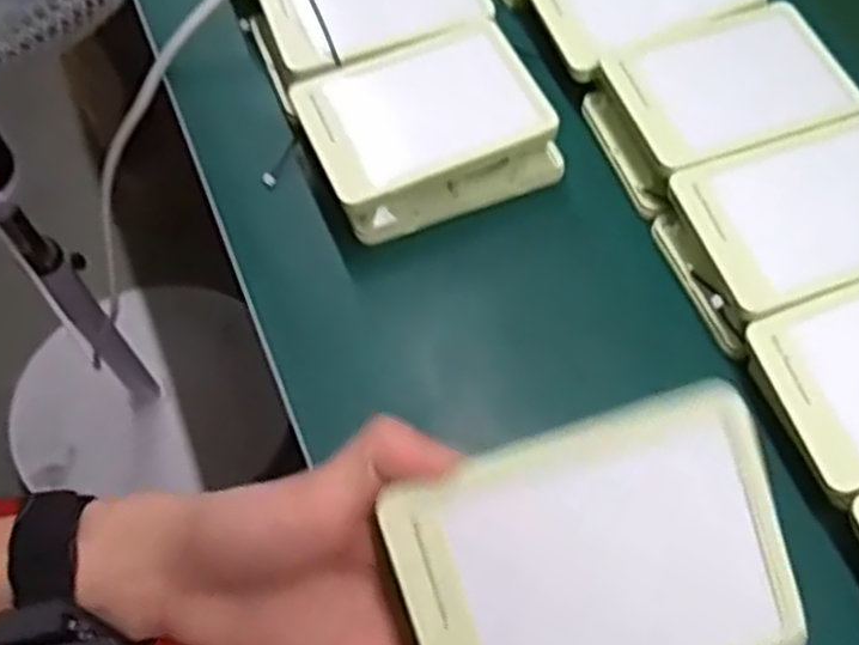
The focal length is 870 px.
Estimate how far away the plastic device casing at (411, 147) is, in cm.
52.9
